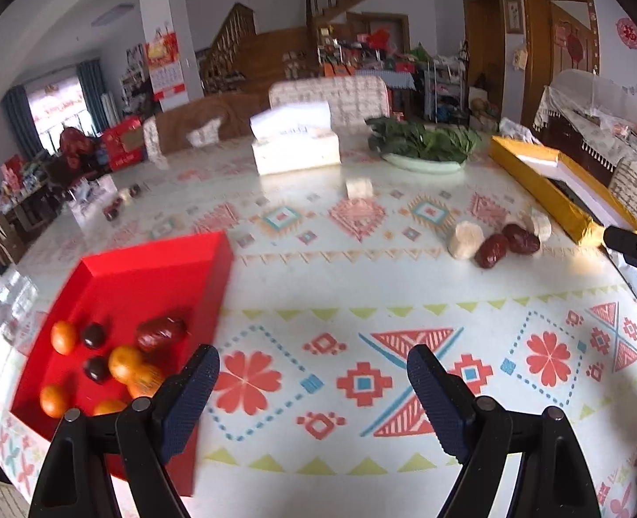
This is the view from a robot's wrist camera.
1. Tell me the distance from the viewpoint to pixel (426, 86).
Looks like 3135 millimeters.
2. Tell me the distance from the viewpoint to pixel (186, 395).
Looks like 74 millimeters.
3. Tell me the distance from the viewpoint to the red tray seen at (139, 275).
Looks like 272 millimeters.
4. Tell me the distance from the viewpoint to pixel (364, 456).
Looks like 130 millimeters.
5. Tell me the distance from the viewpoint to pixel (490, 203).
Looks like 324 millimeters.
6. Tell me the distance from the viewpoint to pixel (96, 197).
Looks like 563 millimeters.
